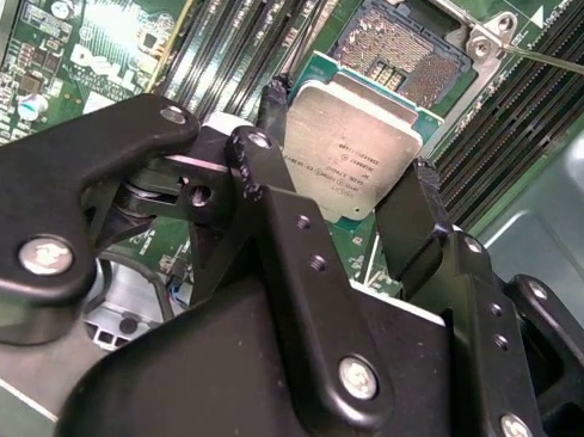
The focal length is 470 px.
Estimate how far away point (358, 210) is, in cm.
15.9
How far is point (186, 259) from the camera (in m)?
0.244
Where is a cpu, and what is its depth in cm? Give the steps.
Position in the image: (349, 152)
Edge pixels: (286, 115), (400, 177)
Size in the image = √((400 − 286)² + (177 − 115)²) = 130 px
Physical size ≈ 4.2 cm
Depth = focal length × physical size / size in the image = 470 × 4.2 / 130 = 15.2 cm
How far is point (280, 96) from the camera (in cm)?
14.1
